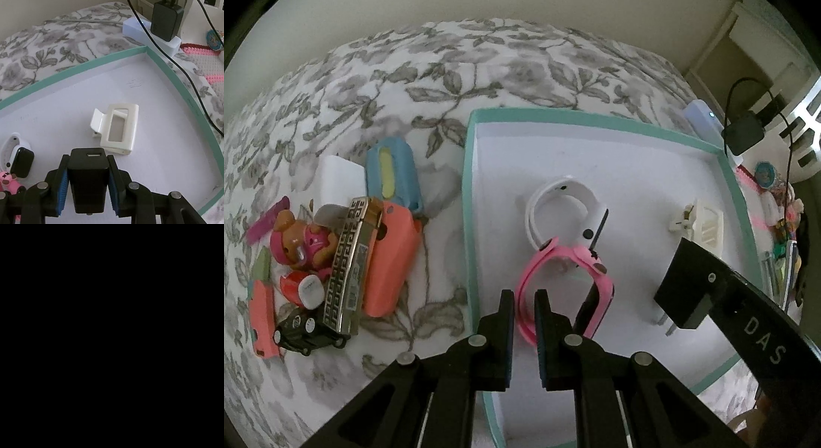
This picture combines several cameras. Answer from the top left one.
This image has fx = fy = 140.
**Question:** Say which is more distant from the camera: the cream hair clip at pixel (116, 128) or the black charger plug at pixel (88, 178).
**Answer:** The cream hair clip

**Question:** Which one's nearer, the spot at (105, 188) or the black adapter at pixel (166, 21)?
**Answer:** The spot at (105, 188)

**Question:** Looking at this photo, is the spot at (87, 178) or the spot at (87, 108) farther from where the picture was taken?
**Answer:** The spot at (87, 108)

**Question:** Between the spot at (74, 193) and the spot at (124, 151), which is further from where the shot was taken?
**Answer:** The spot at (124, 151)

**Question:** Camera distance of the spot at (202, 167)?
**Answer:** 14.8 cm

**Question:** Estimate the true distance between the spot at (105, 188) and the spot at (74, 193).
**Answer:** 2.5 cm

